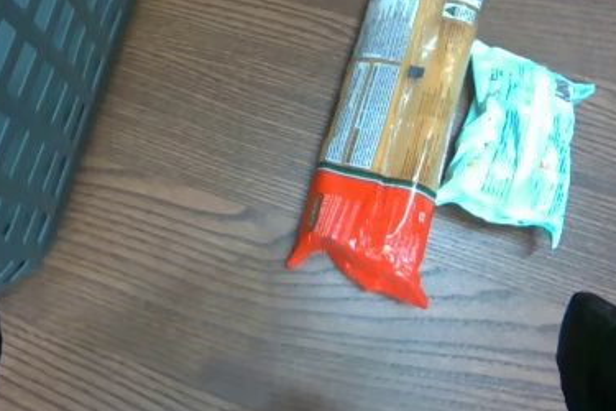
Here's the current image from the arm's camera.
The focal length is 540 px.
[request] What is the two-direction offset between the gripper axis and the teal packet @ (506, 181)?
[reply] 14.8 centimetres to the right / 10.1 centimetres down
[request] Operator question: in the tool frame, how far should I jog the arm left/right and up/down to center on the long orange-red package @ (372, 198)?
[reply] 6.3 centimetres to the right / 10.8 centimetres down
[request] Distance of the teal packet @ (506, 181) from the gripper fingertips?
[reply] 28.2 centimetres
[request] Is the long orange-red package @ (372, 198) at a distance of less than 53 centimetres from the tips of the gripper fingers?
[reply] yes
